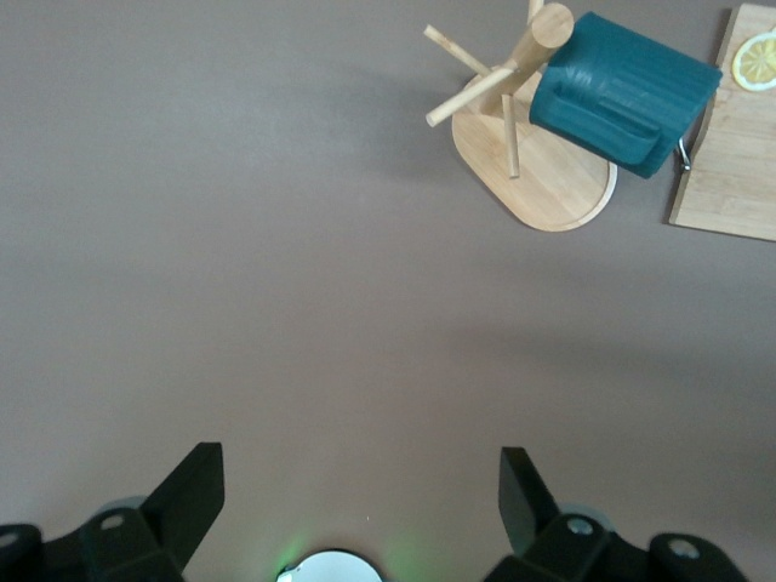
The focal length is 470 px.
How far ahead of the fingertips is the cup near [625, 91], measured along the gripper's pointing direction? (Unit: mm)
145 millimetres
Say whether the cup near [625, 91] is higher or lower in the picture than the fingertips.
higher
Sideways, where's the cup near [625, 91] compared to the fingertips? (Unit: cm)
right: 15.6 centimetres
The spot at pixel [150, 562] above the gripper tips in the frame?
no
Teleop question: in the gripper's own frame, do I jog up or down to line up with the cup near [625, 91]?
up
